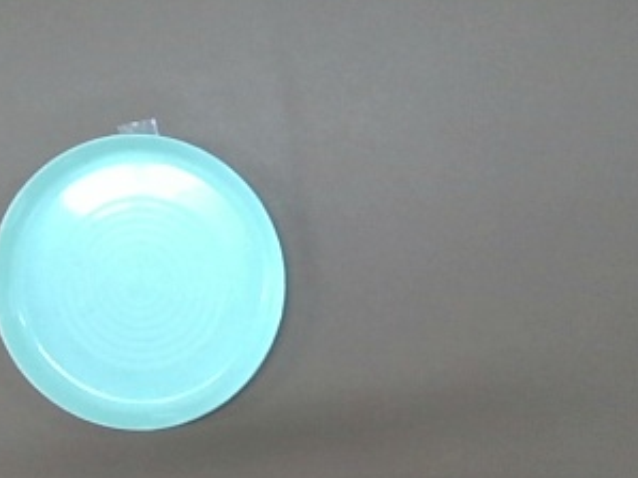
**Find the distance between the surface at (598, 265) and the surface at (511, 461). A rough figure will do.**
Roughly 135 millimetres

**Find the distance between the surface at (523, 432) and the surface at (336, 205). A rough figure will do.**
Roughly 188 millimetres

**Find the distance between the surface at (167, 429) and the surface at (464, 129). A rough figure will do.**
Roughly 266 millimetres

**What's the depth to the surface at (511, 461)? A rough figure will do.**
Roughly 538 millimetres

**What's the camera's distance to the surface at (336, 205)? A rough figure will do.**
Roughly 531 millimetres

